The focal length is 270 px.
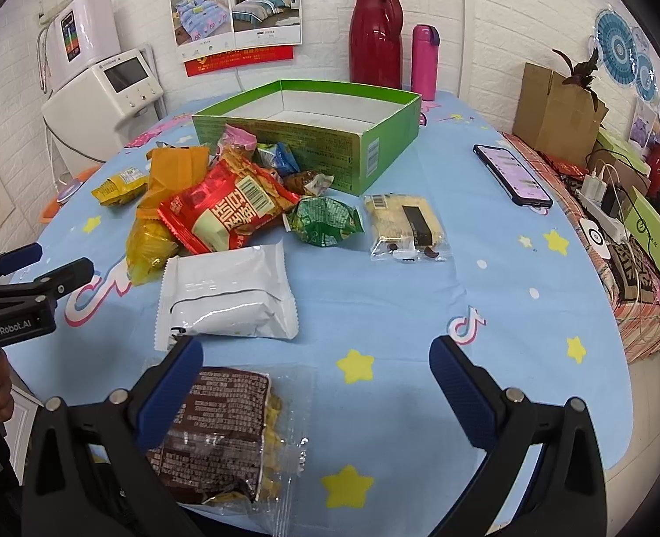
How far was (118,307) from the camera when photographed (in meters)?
0.189

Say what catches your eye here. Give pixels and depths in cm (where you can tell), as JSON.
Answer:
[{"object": "clear yellow bag", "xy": [149, 248]}, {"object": "red thermos jug", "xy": [374, 37], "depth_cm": 43.7}, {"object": "barcode", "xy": [255, 196], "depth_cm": 20.4}, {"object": "orange packet", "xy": [175, 167], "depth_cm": 20.6}, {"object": "open green cardboard box", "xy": [326, 147], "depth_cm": 24.1}, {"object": "smartphone", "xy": [512, 173], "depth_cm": 28.8}]

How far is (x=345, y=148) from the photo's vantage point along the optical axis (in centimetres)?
23.1

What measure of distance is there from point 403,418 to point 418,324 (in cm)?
6.5

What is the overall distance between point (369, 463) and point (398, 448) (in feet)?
0.059

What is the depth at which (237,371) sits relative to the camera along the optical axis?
5.46 inches

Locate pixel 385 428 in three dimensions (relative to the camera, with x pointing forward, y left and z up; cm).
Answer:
(13.3, -3.3, -9.2)

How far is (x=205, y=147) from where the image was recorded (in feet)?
0.819

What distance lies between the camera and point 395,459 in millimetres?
120

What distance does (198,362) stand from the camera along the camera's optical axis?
0.095 m

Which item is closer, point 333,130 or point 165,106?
point 333,130

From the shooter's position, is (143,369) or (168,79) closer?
(143,369)

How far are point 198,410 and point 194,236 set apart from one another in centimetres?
13.6

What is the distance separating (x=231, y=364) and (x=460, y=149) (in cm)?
40.2

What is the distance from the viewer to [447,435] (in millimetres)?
125

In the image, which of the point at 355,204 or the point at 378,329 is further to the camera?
the point at 355,204

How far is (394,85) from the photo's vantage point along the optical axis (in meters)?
0.531

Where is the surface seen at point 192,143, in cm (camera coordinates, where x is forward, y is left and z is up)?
(40.8, 24.9, 22.7)
